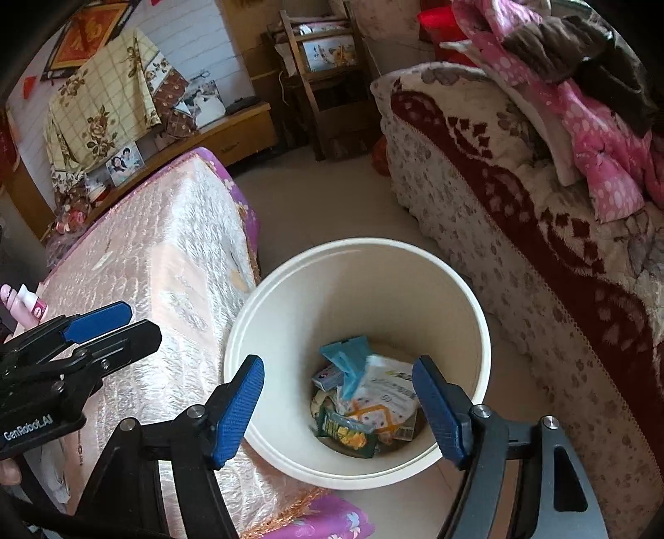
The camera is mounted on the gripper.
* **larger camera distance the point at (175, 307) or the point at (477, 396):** the point at (175, 307)
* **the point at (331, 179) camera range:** 43.9 in
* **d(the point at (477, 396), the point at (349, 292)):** 8.9 in
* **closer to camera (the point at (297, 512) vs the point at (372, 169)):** the point at (297, 512)
